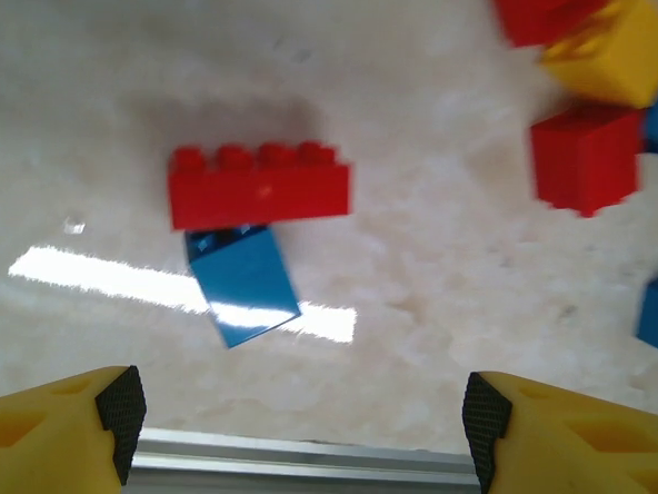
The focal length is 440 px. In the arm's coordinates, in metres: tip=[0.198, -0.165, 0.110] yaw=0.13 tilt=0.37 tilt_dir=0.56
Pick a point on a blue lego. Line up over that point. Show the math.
Blue lego: pixel (237, 266)
Where the gripper would land: (241, 274)
Offset right in the image: about -0.002 m
Offset up in the image: about 0.003 m
Image right, in the arm's axes = (cos(yaw), sin(yaw)) = (cos(0.13), sin(0.13)) = (0.992, 0.130)
Image up, in the arm's axes = (-sin(yaw), cos(yaw)) = (-0.130, 0.992)
Move = offset right * image right + offset up * image up = -0.002 * (0.992, 0.130) + 0.003 * (-0.130, 0.992) = (-0.002, 0.003) m
New position = tip + move = (0.198, -0.165) + (-0.002, 0.003) = (0.196, -0.162) m
Length of the move = sqrt((-0.002)^2 + 0.003^2) = 0.004 m
Lined up before the move (within 0.02 m)? 0.004 < 0.02, so yes
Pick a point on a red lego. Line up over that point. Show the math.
Red lego: pixel (279, 183)
Where the gripper would land: (241, 274)
Offset right in the image: about 0.014 m
Offset up in the image: about 0.031 m
Image right, in the arm's axes = (cos(yaw), sin(yaw)) = (cos(0.13), sin(0.13)) = (0.992, 0.130)
Image up, in the arm's axes = (-sin(yaw), cos(yaw)) = (-0.130, 0.992)
Move = offset right * image right + offset up * image up = 0.014 * (0.992, 0.130) + 0.031 * (-0.130, 0.992) = (0.010, 0.033) m
New position = tip + move = (0.198, -0.165) + (0.010, 0.033) = (0.208, -0.132) m
Length of the move = sqrt(0.010^2 + 0.033^2) = 0.034 m
Lined up before the move (within 0.02 m)? 0.034 >= 0.02, so no
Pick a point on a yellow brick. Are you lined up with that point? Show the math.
Yellow brick: pixel (610, 60)
Where the gripper would land: (241, 274)
Offset right in the image: about 0.151 m
Offset up in the image: about 0.074 m
Image right, in the arm's axes = (cos(yaw), sin(yaw)) = (cos(0.13), sin(0.13)) = (0.992, 0.130)
Image up, in the arm's axes = (-sin(yaw), cos(yaw)) = (-0.130, 0.992)
Move = offset right * image right + offset up * image up = 0.151 * (0.992, 0.130) + 0.074 * (-0.130, 0.992) = (0.140, 0.093) m
New position = tip + move = (0.198, -0.165) + (0.140, 0.093) = (0.338, -0.072) m
Length of the move = sqrt(0.140^2 + 0.093^2) = 0.168 m
Lined up (within 0.02 m)? 0.168 >= 0.02, so no
